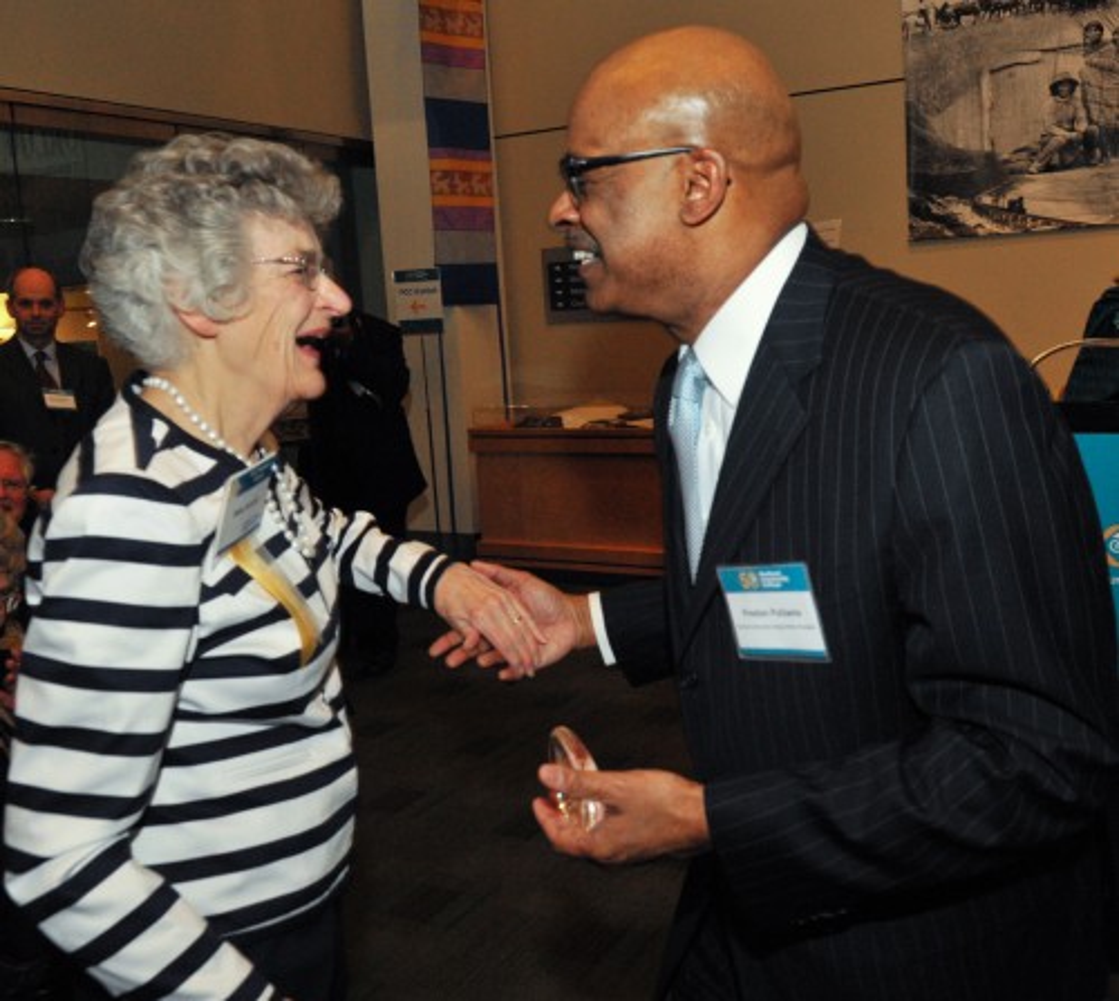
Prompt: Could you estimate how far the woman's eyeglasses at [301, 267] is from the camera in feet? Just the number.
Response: 4.9

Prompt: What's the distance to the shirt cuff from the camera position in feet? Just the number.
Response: 5.6

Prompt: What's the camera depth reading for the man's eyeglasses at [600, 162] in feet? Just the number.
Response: 4.7

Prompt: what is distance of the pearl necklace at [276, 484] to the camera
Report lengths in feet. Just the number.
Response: 4.9

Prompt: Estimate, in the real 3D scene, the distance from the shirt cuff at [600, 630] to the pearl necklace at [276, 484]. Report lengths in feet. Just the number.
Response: 1.2

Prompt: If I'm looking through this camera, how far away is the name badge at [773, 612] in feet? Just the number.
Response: 4.3

